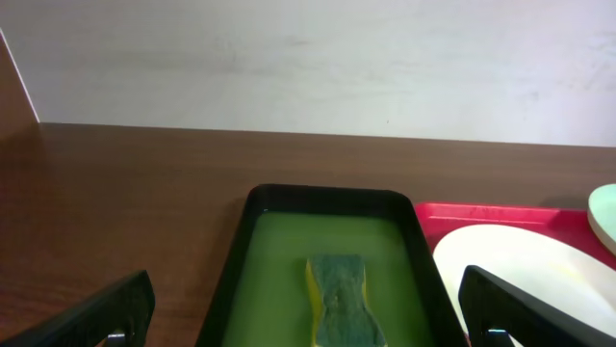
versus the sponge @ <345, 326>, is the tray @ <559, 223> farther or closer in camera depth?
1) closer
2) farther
2) farther
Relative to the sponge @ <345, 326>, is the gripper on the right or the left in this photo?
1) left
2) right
1) left
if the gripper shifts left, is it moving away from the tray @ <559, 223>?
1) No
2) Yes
2) Yes
